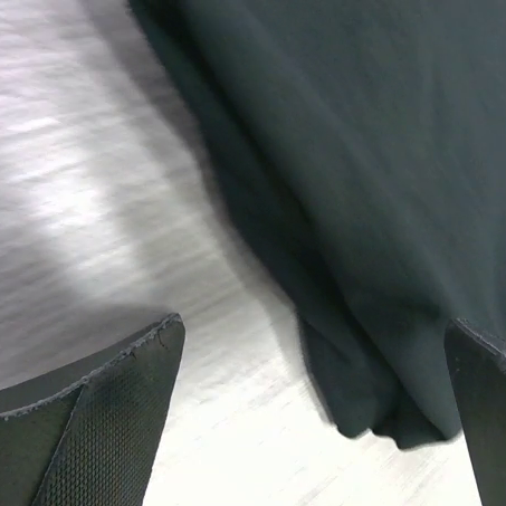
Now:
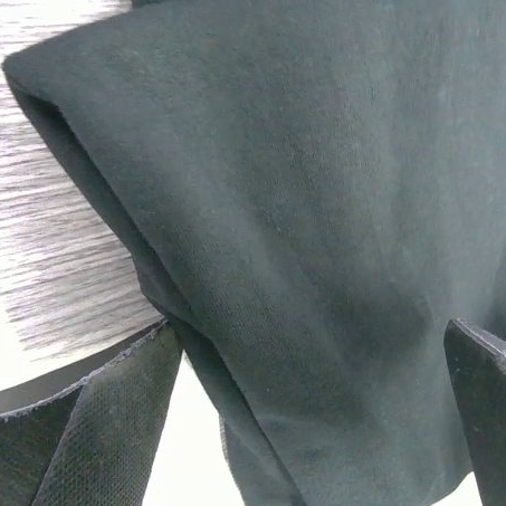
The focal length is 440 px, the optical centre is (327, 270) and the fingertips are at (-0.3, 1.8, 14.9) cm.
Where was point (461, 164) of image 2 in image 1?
[479, 67]
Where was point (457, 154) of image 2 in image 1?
[476, 58]
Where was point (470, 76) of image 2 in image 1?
out of view
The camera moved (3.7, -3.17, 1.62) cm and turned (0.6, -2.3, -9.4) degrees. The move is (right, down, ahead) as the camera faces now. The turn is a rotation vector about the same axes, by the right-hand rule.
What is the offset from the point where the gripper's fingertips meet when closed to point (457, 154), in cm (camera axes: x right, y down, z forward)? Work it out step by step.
In image 1: (476, 58)
Lens distortion: small
With the camera's turn undone = (476, 58) rotated by (-0.6, 2.3, 9.4) degrees = (528, 89)
Parallax in x = 528 − 457 = 71 px
Pixels from centre = 528 − 327 = 201 px
Depth = (focal length × move right − pixels from centre × move ahead) ÷ parallax = (440 × 3.7 − 201 × 1.62) ÷ 71 = (1628 − 325.62) ÷ 71 = 1302.38 ÷ 71 = 18.3 cm
Right of the camera = (x − centre x) × depth ÷ focal length = (457 − 327) × 18.3 ÷ 440 = 5.4 cm
Down from the camera = (y − centre y) × depth ÷ focal length = (154 − 270) × 18.3 ÷ 440 = -4.8 cm
From the fingertips = (right, down, depth) − fingertips = (5.4, -4.8, 18.3) − (-0.3, 1.8, 14.9) = (5.7, -6.6, 3.4) cm
Between the fingers? no
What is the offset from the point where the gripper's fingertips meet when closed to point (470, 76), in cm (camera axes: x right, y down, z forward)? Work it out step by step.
In image 1: out of view, so can't triangulate
Depth ≈ 16.6 cm
Right of the camera = (x − centre x) × depth ÷ focal length = (470 − 327) × 16.6 ÷ 440 = 5.4 cm
Down from the camera = (y − centre y) × depth ÷ focal length = (76 − 270) × 16.6 ÷ 440 = -7.3 cm
From the fingertips = (right, down, depth) − fingertips = (5.4, -7.3, 16.6) − (-0.3, 1.8, 14.9) = (5.7, -9.1, 1.7) cm
Between the fingers? no
